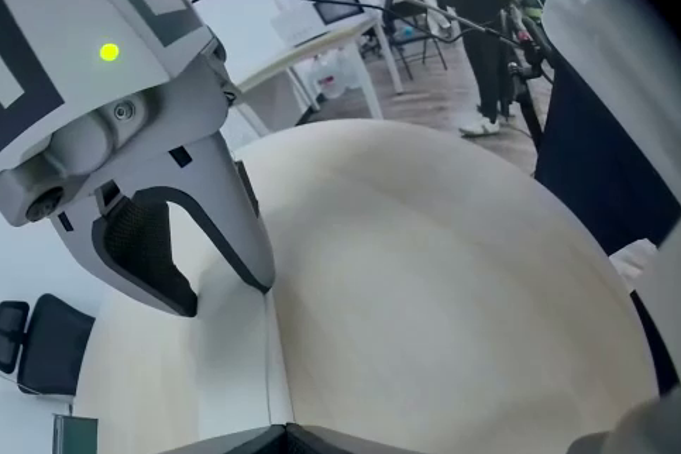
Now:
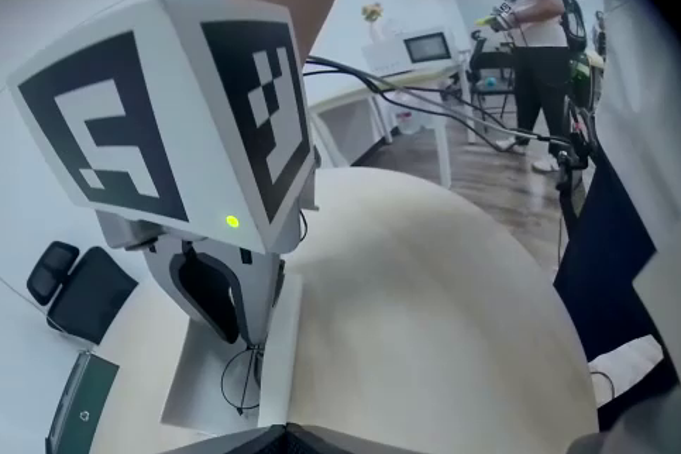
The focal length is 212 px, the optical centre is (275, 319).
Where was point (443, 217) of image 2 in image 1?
[412, 152]
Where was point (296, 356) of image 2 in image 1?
[286, 364]
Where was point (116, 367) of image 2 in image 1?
[94, 421]
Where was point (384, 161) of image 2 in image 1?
hidden
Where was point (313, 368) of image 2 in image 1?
[313, 376]
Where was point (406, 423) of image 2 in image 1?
[455, 417]
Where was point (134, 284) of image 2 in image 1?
[92, 319]
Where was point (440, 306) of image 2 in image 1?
[450, 254]
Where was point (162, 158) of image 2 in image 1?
moved
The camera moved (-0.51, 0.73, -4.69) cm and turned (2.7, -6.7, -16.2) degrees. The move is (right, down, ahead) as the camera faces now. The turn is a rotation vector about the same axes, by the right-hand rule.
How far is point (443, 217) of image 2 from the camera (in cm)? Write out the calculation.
Same point in image 1: (412, 152)
Lens distortion: too large to triangulate
Depth by eye ≈ 16.8 cm
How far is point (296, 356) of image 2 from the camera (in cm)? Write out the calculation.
Same point in image 1: (286, 364)
Lens distortion: small
With the camera's turn undone = (286, 364) rotated by (-2.7, 6.7, 16.2) degrees = (296, 380)
Shift in y = 380 − 356 = 24 px
Pixels from centre = 380 − 319 = 61 px
Depth = (focal length × move down − pixels from centre × move ahead) / shift = (212 × 0.73 − 61 × (-4.69)) / 24 = (154.76 − (-286.09)) / 24 = 440.85 / 24 = 18.4 cm
